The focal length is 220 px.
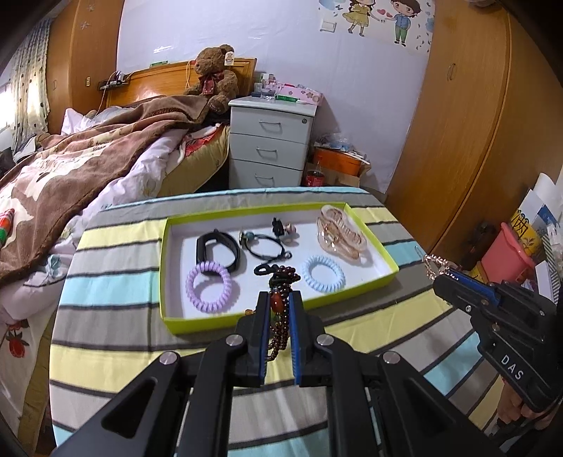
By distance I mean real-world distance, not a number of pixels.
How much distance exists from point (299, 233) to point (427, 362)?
0.257 metres

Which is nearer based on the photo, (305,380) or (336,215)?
(305,380)

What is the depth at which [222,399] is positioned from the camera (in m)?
0.052

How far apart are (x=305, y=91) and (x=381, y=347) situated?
1.256 m

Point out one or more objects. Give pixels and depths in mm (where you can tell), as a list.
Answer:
- striped counter (116, 285): 209 mm
- dark beaded bracelet (280, 309)

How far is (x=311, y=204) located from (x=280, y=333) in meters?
0.242

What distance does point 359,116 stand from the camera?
1156 millimetres

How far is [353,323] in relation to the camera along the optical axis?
0.224 meters

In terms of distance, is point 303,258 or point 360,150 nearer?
point 303,258

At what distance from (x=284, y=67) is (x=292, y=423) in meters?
1.545

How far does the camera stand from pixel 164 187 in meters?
0.669

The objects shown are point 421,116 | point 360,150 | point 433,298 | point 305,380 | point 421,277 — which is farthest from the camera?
point 360,150

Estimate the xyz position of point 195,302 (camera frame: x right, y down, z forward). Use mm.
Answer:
(-86, 63, 207)

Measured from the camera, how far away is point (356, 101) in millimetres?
1095

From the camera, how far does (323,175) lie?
1156mm

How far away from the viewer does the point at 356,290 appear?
9.25 inches

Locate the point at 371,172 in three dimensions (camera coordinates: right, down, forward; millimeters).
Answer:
(658, -496, 1379)

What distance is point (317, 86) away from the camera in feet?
3.554
